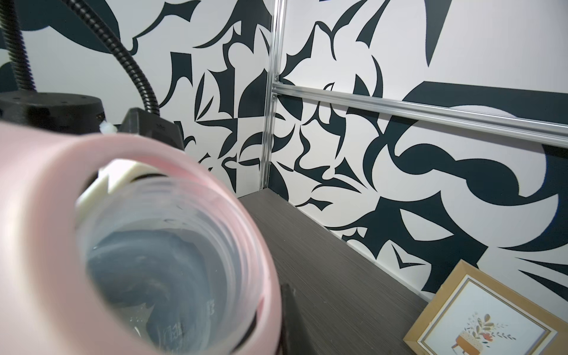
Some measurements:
(1) the depth at pixel (87, 43)?
Solution: 43.1 centimetres from the camera.
(2) the depth at pixel (353, 251)?
Solution: 61.4 centimetres from the camera.
(3) the depth at pixel (165, 73)?
Solution: 54.4 centimetres from the camera.
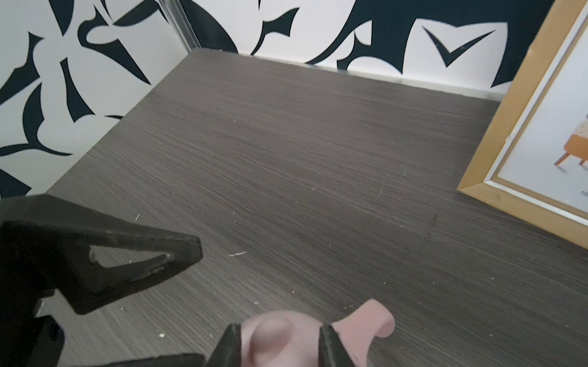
(4) the depth at pixel (206, 226)?
Solution: 35.8 centimetres from the camera.
(5) the depth at pixel (544, 215)?
Solution: 25.4 centimetres from the camera.
(6) the depth at pixel (245, 185)?
Solution: 38.0 centimetres from the camera.
